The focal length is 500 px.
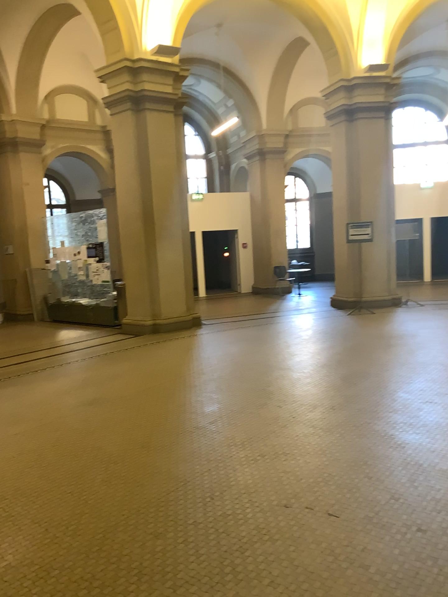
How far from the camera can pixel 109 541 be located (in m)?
2.62

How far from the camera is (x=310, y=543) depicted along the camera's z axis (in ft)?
8.22

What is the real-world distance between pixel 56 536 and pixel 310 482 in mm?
1523

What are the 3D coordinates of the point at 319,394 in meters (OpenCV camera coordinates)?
(0.93, 0.99, 4.79)

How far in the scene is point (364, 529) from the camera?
259 cm

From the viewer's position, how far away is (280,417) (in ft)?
14.0

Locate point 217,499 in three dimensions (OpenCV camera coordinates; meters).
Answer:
(-0.04, 1.25, 2.98)

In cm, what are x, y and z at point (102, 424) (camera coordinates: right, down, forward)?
(-105, 115, 430)

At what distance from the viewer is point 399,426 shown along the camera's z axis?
3902mm

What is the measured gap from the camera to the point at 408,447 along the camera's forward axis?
3.53 metres

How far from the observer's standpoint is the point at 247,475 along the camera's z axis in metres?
3.26

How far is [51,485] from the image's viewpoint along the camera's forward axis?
3266 mm

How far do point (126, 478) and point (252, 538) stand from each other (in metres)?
1.08

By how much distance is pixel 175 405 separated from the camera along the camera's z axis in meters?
4.70
